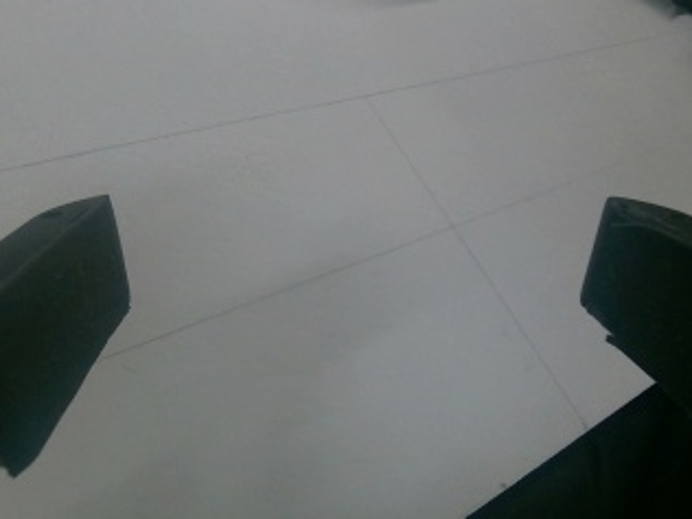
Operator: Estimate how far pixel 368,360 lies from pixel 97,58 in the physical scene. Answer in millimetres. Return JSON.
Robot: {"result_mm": 199}
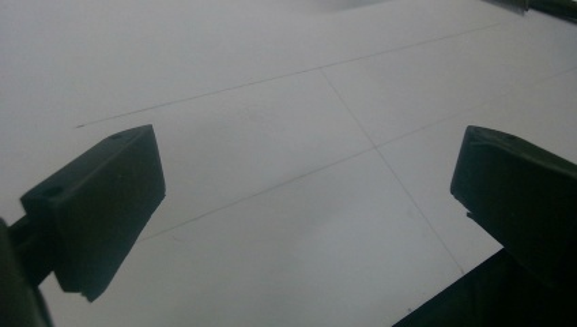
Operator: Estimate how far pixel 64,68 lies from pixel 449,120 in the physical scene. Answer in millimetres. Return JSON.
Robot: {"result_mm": 320}
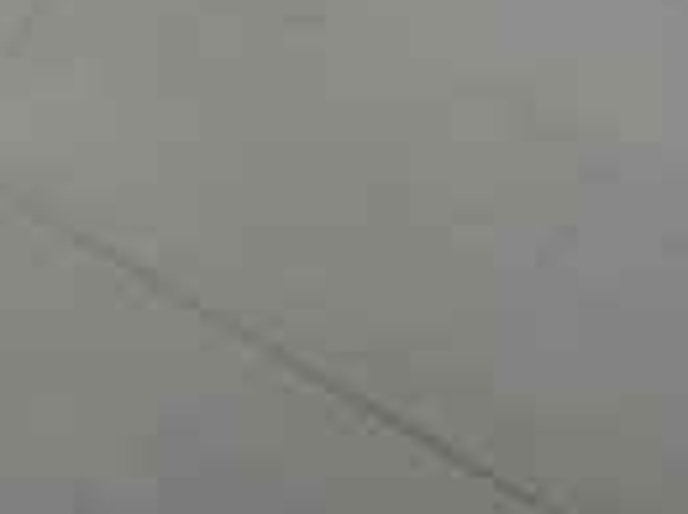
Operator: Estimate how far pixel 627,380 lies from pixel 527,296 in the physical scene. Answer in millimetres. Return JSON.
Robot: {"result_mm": 18}
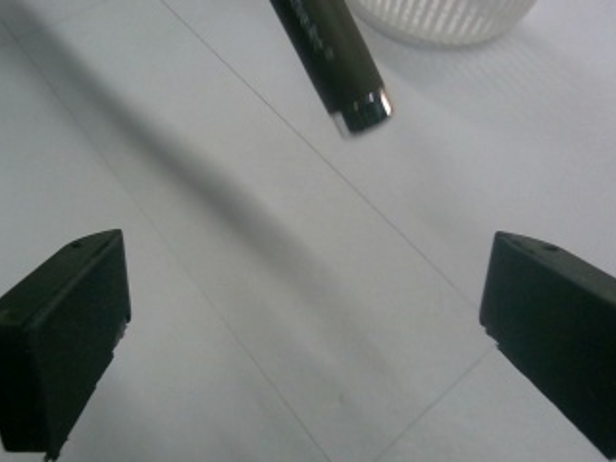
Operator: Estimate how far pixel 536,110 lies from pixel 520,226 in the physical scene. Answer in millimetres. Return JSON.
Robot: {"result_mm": 81}
